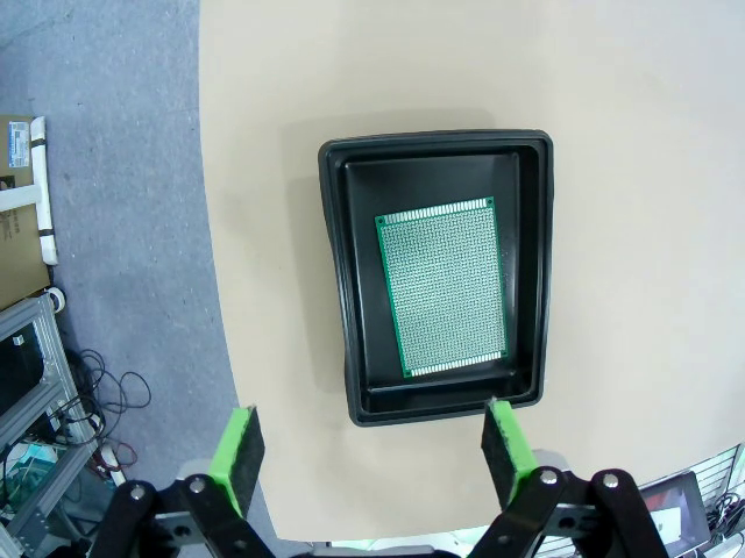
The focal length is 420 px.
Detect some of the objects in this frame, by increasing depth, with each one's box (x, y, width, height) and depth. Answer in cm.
black plastic tray: [319, 130, 234, 295]; 25.8 cm
green perforated circuit board: [376, 198, 132, 179]; 27.8 cm
white tube: [30, 116, 28, 149]; 96.2 cm
black cable: [49, 394, 57, 54]; 108.4 cm
black cable: [61, 349, 91, 96]; 126.7 cm
white tube: [100, 443, 27, 43]; 134.8 cm

